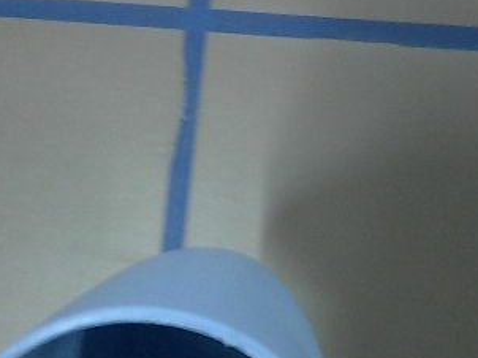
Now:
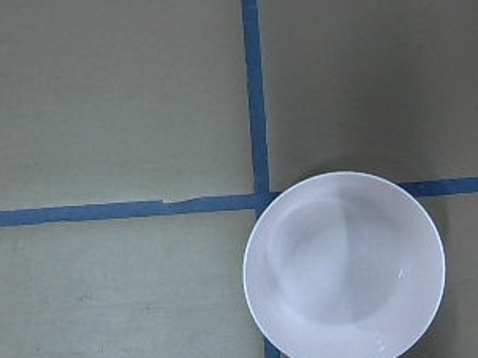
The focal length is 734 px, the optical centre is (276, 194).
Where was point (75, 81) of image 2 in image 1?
out of view
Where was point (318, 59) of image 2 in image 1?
out of view
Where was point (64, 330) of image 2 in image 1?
out of view
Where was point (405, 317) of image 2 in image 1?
out of view
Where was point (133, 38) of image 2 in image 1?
[10, 297]
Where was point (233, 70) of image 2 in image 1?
out of view
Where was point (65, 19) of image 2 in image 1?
out of view
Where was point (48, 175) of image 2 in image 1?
out of view
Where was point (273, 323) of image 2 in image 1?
out of view
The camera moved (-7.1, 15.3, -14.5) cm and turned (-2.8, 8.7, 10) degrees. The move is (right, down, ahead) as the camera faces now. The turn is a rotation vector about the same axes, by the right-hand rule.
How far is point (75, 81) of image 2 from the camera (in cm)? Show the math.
In image 1: out of view, so can't triangulate
Depth by eye ≈ 46.1 cm
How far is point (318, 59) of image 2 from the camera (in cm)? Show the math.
In image 1: out of view, so can't triangulate
Depth by eye ≈ 46.3 cm
